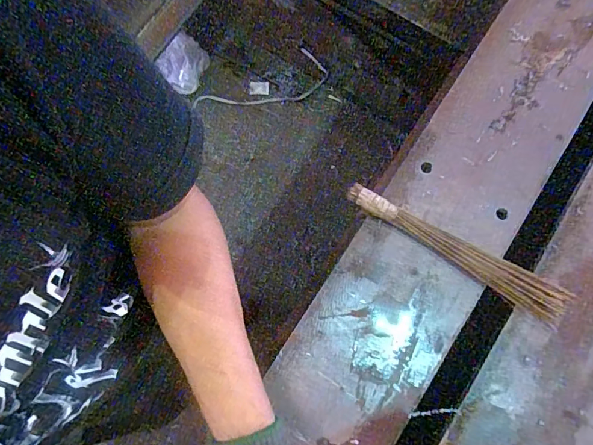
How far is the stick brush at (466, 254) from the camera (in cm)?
46.3
